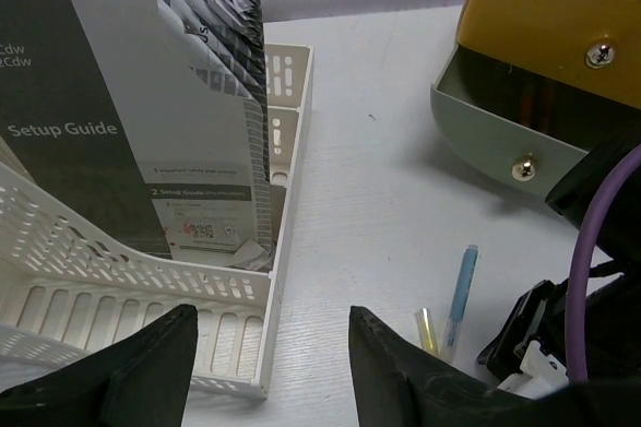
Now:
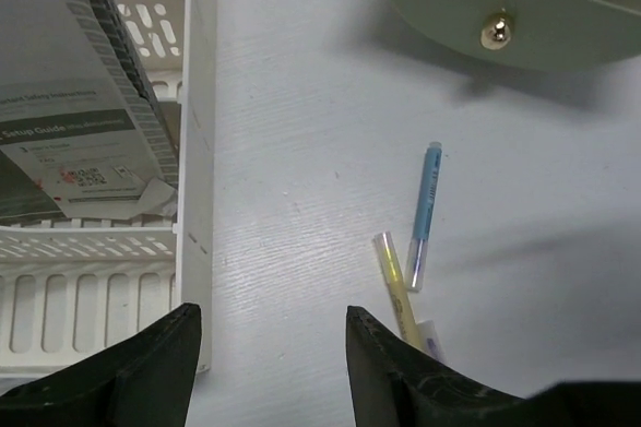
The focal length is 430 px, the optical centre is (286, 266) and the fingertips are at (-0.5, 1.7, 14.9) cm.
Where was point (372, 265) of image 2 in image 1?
[412, 334]
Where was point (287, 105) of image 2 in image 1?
[356, 200]
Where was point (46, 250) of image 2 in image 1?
[158, 280]
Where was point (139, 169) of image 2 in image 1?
[241, 231]
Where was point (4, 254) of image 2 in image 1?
[124, 279]
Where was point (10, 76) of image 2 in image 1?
[186, 156]
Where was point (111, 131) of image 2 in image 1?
[234, 200]
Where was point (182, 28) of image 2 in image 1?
[294, 136]
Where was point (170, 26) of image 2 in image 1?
[280, 134]
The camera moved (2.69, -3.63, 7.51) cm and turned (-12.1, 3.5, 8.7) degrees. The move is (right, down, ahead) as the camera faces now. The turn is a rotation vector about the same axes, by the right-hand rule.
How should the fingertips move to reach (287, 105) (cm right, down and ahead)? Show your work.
Match in image 1: (356, 200)
Lens distortion: small
Corrected for the turn = (356, 200) rotated by (12.1, -3.5, -8.7) degrees = (314, 95)
Shift in x = 314 − 287 = 27 px
Pixels from centre = 314 − 286 = 28 px
Depth = (focal length × move right − pixels from centre × move ahead) ÷ shift = (430 × 2.69 − 28 × 7.51) ÷ 27 = (1156.7 − 210.28) ÷ 27 = 946.42 ÷ 27 = 35.1 cm
Right of the camera = (x − centre x) × depth ÷ focal length = (287 − 286) × 35.1 ÷ 430 = 0.1 cm
Down from the camera = (y − centre y) × depth ÷ focal length = (105 − 266) × 35.1 ÷ 430 = -13.1 cm
From the fingertips = (right, down, depth) − fingertips = (0.1, -13.1, 35.1) − (-0.5, 1.7, 14.9) = (0.6, -14.8, 20.2) cm
Would the fingertips close on that exact spot? no
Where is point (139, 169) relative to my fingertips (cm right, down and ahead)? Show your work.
Match in image 1: (241, 231)
Lens distortion: small
Corrected for the turn = (241, 231) rotated by (12.1, -3.5, -8.7) degrees = (200, 146)
Shift in x = 200 − 139 = 61 px
Pixels from centre = 200 − 286 = -86 px
Depth = (focal length × move right − pixels from centre × move ahead) ÷ shift = (430 × 2.69 − (-86) × 7.51) ÷ 61 = (1156.7 − (-645.86)) ÷ 61 = 1802.56 ÷ 61 = 29.6 cm
Right of the camera = (x − centre x) × depth ÷ focal length = (139 − 286) × 29.6 ÷ 430 = -10.1 cm
Down from the camera = (y − centre y) × depth ÷ focal length = (169 − 266) × 29.6 ÷ 430 = -6.7 cm
From the fingertips = (right, down, depth) − fingertips = (-10.1, -6.7, 29.6) − (-0.5, 1.7, 14.9) = (-9.6, -8.4, 14.7) cm
Would the fingertips close on that exact spot? no
